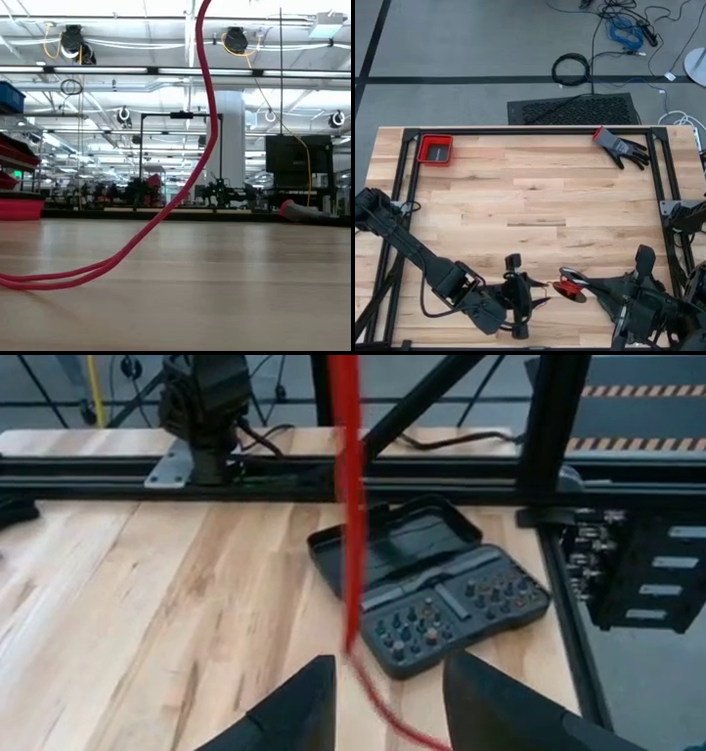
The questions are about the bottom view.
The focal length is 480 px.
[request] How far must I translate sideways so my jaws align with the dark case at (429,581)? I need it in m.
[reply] 0.058 m to the right to line up with the dark case at (429,581).
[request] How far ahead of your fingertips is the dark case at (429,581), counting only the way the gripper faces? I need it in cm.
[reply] It's 30.7 cm.
